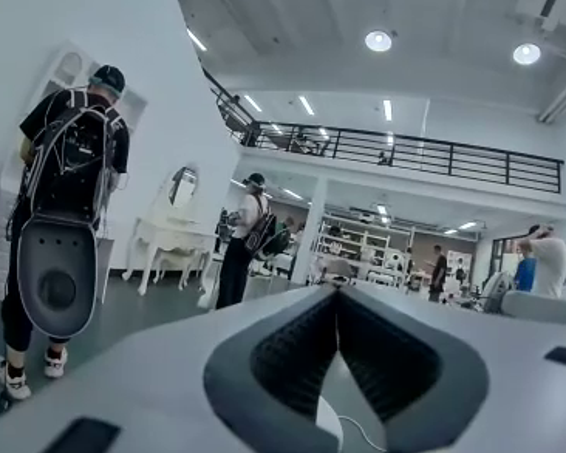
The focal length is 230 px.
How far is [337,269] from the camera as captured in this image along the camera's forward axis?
14.229 feet

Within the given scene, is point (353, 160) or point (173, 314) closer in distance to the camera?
point (173, 314)

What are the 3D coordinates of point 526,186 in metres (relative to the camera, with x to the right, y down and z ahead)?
(5.019, -0.538, 3.221)

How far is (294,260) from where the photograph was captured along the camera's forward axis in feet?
18.17

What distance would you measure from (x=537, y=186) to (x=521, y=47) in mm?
2990

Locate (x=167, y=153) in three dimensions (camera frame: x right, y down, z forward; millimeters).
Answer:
(-1459, -835, 2764)

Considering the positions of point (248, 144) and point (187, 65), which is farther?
point (248, 144)

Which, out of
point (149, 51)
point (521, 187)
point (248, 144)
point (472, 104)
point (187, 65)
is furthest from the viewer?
point (248, 144)

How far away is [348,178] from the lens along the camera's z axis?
4.83m

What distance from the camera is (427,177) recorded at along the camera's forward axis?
3.92m

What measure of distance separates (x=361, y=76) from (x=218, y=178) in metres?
4.58

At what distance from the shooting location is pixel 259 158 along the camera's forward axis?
19.723ft

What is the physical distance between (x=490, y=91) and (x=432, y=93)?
1501mm

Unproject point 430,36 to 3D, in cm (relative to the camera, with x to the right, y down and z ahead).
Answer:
(331.7, -433.9, 350.0)

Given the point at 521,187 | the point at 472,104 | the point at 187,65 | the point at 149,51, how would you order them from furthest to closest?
the point at 472,104, the point at 521,187, the point at 187,65, the point at 149,51

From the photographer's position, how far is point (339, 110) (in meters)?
7.44

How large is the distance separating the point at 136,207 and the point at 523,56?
6.57 metres

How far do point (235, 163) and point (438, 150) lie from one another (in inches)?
164.50

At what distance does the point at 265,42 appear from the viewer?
5.93 metres

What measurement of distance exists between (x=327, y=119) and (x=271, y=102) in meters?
2.35

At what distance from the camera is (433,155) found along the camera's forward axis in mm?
4169

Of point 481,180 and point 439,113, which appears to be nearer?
point 481,180

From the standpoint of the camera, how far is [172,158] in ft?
9.36
